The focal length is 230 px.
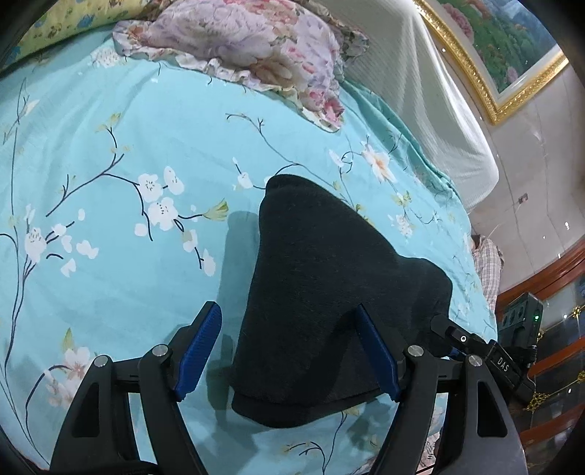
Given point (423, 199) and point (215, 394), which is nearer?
point (215, 394)

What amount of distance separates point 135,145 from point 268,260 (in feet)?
0.528

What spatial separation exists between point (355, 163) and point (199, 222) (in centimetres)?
31.9

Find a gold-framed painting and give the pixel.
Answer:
[512,48]

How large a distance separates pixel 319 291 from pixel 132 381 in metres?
0.103

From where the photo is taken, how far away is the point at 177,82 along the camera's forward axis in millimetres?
212

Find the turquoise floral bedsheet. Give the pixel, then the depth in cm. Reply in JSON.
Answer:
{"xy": [128, 146], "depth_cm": 15.0}

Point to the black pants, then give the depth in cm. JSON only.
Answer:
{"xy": [329, 292], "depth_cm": 12.6}

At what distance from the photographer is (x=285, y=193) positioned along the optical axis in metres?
0.150

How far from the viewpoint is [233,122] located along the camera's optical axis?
0.238m

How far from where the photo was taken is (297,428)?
133mm

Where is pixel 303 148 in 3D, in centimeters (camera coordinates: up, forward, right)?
(13.8, 29.7, 2.3)

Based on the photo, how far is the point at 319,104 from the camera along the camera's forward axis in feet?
1.203

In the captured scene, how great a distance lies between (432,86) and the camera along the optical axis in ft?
1.320

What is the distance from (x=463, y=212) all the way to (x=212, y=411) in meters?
0.988

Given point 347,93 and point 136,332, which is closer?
point 136,332

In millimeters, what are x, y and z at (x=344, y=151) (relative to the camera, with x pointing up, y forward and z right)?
(172, 374, 104)

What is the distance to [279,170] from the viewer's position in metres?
0.249

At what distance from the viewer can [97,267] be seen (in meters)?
0.106

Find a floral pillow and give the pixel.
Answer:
(249, 44)

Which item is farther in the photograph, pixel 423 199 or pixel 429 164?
pixel 429 164

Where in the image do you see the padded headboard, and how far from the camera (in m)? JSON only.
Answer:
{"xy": [421, 91], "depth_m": 0.423}
